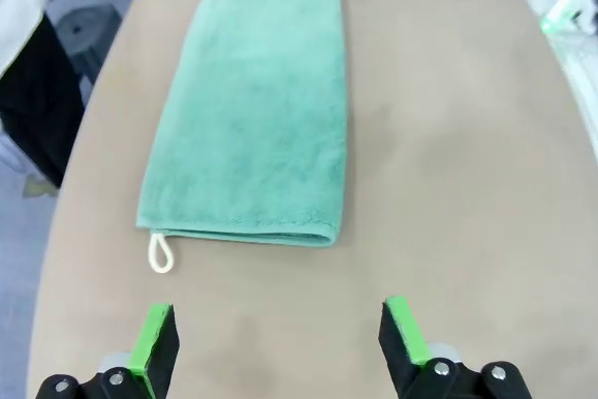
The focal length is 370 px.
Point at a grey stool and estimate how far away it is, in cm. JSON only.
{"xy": [86, 30], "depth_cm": 108.4}
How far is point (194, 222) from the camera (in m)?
0.306
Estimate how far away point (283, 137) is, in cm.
34.0
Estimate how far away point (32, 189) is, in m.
1.347
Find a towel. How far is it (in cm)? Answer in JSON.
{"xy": [246, 166], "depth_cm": 33.0}
